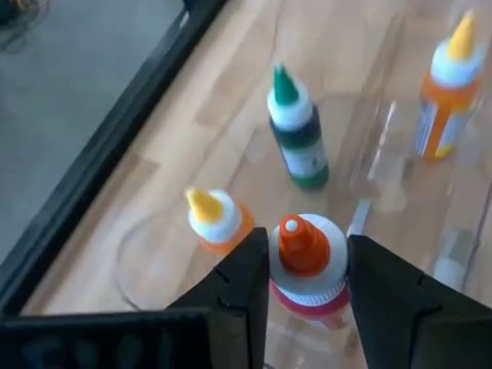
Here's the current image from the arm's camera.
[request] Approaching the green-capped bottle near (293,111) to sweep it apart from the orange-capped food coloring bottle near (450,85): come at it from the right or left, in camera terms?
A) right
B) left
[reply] A
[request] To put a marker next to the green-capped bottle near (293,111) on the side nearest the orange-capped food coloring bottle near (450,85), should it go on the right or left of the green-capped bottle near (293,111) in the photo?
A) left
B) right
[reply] B
